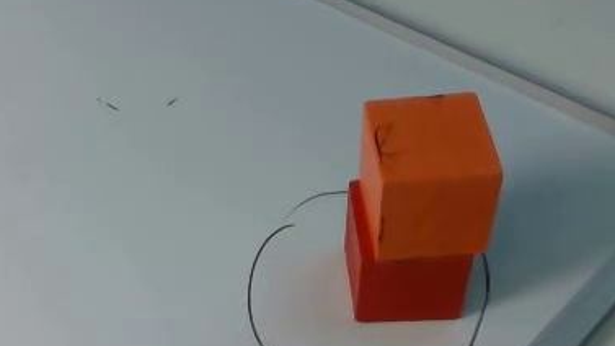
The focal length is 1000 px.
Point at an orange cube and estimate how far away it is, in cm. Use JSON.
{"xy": [431, 170], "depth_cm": 41.5}
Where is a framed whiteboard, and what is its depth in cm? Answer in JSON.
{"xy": [22, 133], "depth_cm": 59.6}
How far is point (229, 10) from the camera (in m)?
0.665
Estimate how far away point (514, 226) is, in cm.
52.7
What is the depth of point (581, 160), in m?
0.557
